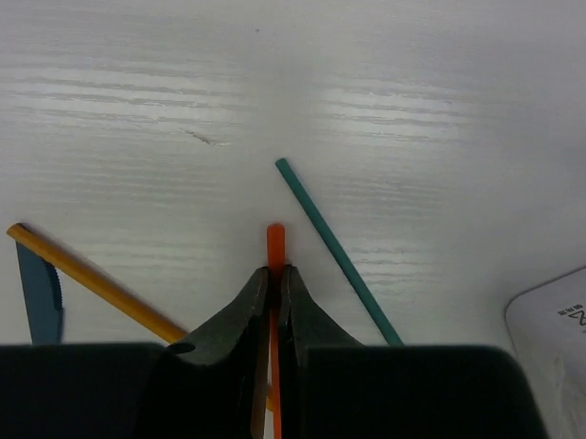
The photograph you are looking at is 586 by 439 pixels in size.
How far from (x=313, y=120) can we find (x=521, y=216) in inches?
3.67

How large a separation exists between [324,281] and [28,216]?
0.12m

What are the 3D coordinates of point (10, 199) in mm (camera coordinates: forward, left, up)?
(142, 108, 8)

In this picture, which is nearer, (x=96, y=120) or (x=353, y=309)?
(x=96, y=120)

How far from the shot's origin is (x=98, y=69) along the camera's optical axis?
0.429 ft

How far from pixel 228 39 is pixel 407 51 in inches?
2.47

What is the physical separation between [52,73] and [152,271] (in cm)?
8.0

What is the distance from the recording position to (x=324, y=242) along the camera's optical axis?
0.15m

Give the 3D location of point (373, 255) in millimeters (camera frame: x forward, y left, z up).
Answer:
(154, -33, -15)

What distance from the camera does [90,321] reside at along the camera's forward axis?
158 mm

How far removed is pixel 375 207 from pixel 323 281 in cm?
3.7

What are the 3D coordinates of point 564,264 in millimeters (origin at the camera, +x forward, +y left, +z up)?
(159, -116, -19)

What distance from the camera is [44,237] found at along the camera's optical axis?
0.480 feet

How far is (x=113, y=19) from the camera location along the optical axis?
127 millimetres

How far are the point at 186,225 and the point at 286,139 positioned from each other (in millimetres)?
51

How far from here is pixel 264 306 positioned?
0.10 m

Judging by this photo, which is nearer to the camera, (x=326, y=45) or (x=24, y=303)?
(x=326, y=45)

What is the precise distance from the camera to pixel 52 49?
129 millimetres

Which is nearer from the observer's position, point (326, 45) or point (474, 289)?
point (326, 45)

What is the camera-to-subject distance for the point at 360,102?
5.41 inches

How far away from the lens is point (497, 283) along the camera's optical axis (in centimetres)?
16.0
